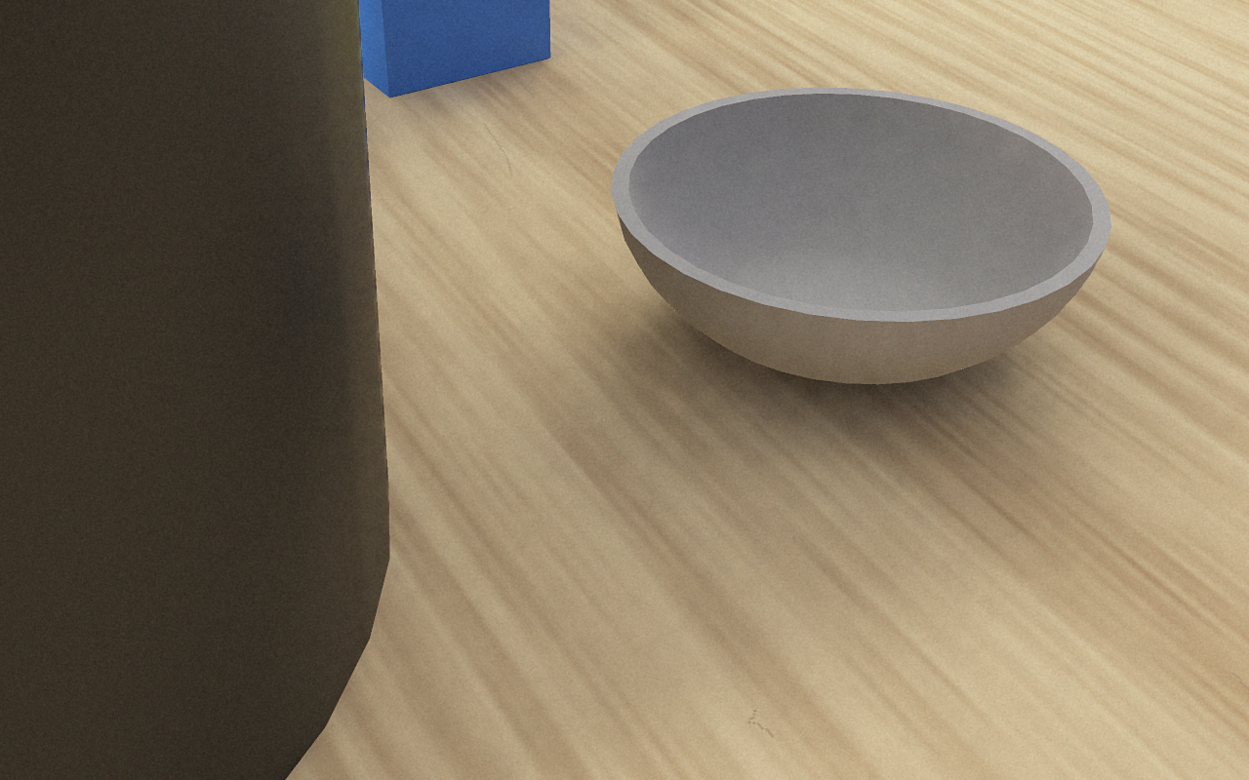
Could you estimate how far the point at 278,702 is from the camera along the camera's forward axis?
185 mm

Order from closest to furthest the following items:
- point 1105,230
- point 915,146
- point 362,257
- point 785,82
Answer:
point 362,257
point 1105,230
point 915,146
point 785,82

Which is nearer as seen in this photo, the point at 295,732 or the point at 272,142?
the point at 272,142

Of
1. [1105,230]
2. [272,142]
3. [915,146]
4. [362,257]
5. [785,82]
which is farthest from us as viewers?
[785,82]

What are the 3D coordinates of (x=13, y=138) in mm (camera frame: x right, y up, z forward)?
(-49, 20, 121)

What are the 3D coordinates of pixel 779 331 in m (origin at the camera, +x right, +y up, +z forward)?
(0.024, 0.009, 0.240)

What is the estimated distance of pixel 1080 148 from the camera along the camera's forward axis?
34.4cm

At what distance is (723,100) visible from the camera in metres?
0.298

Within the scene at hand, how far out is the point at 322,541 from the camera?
18.7cm

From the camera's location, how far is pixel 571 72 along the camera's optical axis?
14.75 inches

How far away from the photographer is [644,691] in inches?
8.11

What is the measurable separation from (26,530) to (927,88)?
0.279 meters

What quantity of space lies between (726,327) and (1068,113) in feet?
0.504

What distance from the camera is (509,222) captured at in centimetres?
31.2

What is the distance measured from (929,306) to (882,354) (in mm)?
45

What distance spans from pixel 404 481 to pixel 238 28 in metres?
0.111

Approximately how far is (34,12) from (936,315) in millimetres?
150

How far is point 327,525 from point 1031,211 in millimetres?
156

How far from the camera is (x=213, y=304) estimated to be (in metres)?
0.150

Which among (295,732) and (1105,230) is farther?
(1105,230)

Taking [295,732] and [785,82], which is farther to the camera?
[785,82]

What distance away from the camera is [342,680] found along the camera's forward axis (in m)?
0.204

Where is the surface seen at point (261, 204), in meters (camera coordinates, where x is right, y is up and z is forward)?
(-0.037, 0.019, 0.154)
